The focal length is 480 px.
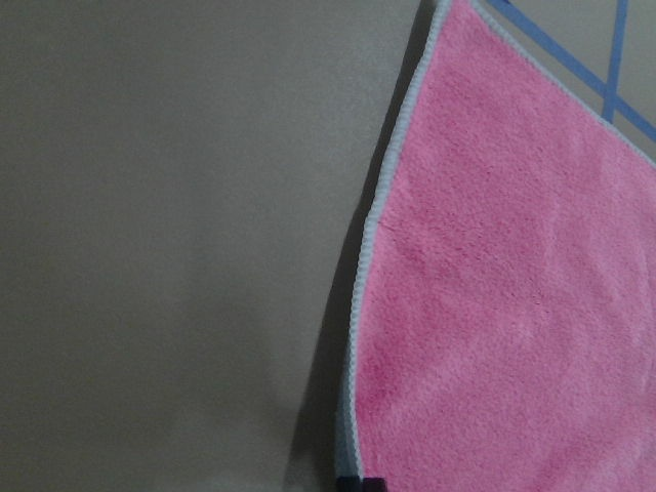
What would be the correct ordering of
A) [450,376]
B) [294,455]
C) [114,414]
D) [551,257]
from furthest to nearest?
[551,257] → [450,376] → [294,455] → [114,414]

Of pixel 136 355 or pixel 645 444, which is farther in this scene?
pixel 645 444

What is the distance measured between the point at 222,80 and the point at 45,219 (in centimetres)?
7.8

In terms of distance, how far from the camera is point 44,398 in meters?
0.140

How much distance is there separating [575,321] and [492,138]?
103 mm

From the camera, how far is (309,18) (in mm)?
195

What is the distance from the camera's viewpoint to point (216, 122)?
0.173m

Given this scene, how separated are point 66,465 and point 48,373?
0.028m

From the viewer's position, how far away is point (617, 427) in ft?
0.820

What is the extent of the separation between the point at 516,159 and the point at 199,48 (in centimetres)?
15.8

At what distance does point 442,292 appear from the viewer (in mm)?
207

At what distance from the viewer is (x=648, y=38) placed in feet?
1.038

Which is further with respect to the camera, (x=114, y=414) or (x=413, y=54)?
(x=413, y=54)

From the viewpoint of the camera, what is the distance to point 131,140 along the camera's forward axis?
15.8cm

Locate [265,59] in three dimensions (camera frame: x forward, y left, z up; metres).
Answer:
(0.184, 0.024, 0.073)

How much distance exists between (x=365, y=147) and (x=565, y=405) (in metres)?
0.161

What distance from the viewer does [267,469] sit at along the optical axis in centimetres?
16.9

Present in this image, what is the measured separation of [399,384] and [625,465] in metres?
0.154

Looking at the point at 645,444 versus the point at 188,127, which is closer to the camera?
the point at 188,127

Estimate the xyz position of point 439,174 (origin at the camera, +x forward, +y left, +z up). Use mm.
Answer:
(214, -50, 33)

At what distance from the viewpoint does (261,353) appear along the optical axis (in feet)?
0.564

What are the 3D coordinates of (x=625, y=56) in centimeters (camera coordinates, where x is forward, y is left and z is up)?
(30.2, -19.0, 12.2)

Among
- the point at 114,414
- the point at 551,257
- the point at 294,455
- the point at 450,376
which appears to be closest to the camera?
the point at 114,414
